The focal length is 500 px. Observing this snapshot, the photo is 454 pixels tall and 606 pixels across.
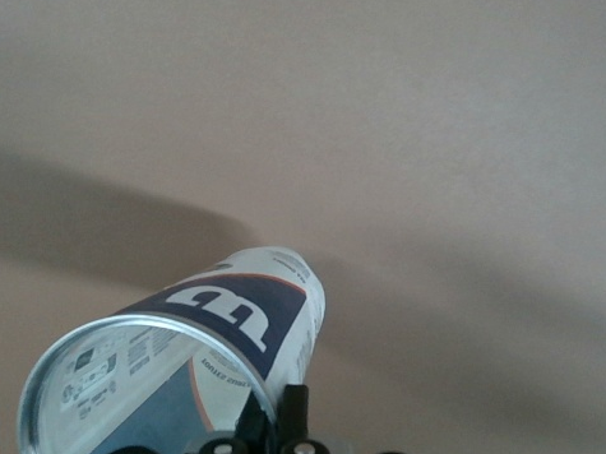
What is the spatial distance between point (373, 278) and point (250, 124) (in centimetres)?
16.5

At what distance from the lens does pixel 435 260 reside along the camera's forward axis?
42.9 centimetres

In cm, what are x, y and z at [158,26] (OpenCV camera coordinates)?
(-10.2, -14.1, 35.4)

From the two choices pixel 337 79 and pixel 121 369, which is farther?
pixel 337 79

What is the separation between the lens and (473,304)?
445mm

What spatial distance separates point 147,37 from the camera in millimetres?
354

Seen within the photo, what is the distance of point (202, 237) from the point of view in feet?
1.30

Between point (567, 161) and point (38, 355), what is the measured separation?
0.47m

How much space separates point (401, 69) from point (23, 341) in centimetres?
37.1

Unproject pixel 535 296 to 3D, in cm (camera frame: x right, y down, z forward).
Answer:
(21.5, 6.5, 45.2)

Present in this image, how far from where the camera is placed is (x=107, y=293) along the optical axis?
0.40 m

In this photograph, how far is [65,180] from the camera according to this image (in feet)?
1.22

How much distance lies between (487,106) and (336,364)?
25.5 cm

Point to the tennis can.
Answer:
[192, 346]

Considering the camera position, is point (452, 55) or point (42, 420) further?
point (452, 55)

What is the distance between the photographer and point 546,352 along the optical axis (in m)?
0.47

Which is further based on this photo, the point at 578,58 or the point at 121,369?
the point at 578,58

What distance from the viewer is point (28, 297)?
0.39 meters
